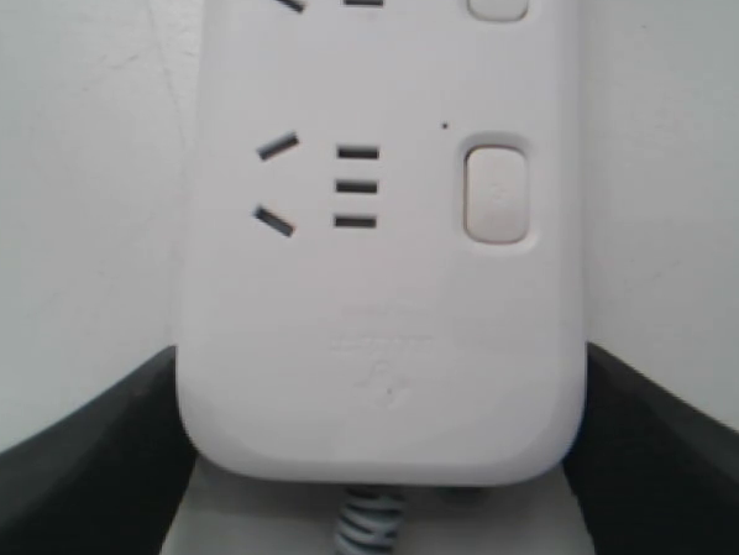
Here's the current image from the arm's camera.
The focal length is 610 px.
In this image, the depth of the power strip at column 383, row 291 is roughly 0.10 m.
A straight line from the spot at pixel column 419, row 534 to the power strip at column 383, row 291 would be 0.06 m long.
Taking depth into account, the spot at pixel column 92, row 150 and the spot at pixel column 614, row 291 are 0.12 m apart.
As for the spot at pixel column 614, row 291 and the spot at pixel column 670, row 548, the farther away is the spot at pixel column 614, row 291.
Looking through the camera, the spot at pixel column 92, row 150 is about 0.13 m away.
